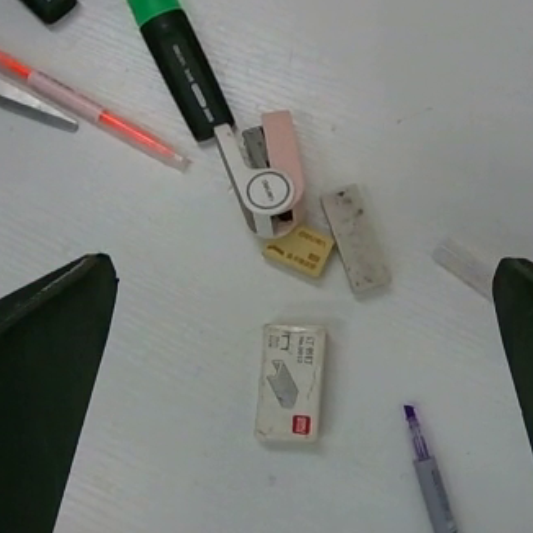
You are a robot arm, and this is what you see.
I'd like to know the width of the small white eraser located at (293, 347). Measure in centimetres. roughly 3.0 cm
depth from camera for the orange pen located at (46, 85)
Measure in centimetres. roughly 35.5 cm
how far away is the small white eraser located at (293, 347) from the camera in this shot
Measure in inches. roughly 12.3 in
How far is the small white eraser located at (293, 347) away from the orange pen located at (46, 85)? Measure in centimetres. roughly 19.6 cm
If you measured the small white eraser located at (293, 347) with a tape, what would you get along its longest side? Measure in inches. roughly 2.1 in
